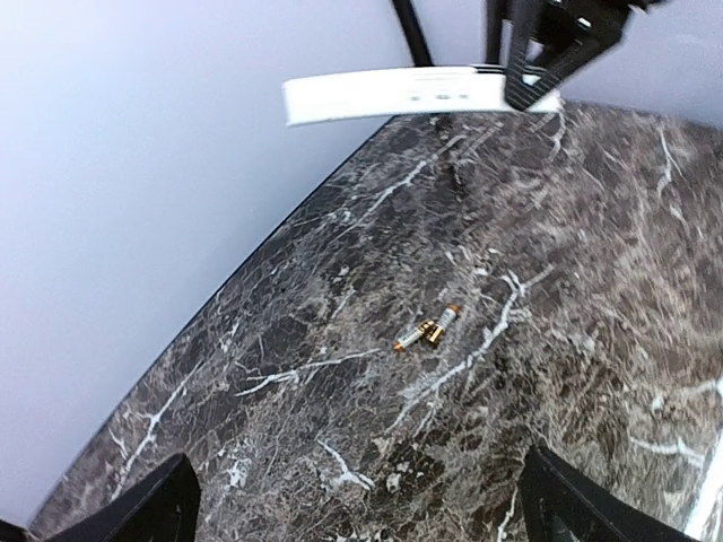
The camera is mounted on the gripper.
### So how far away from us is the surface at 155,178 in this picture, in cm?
46.9

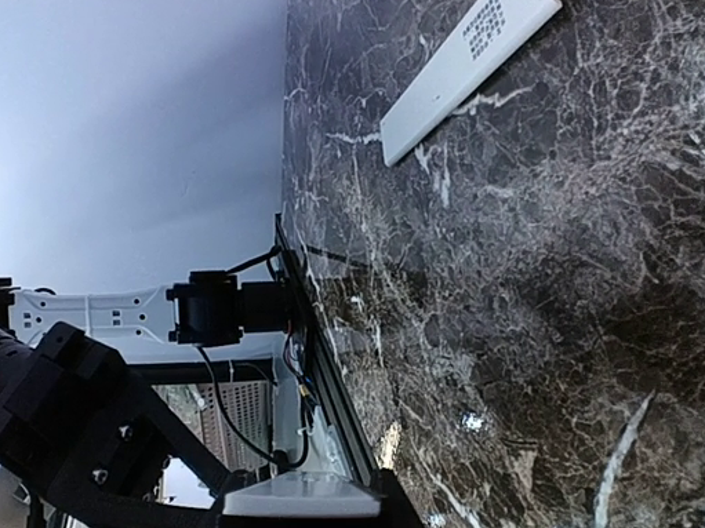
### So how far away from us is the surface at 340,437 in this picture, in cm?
39.7

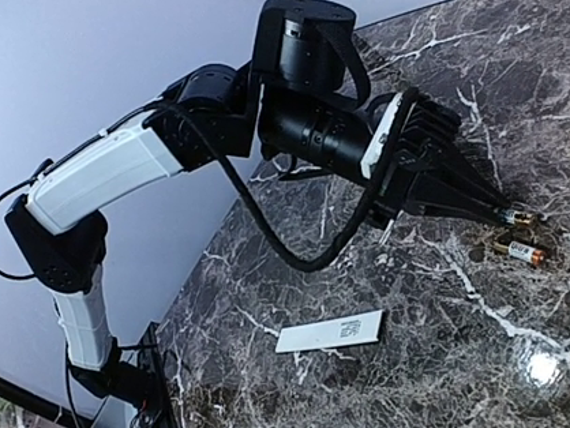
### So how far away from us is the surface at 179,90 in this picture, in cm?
37.3

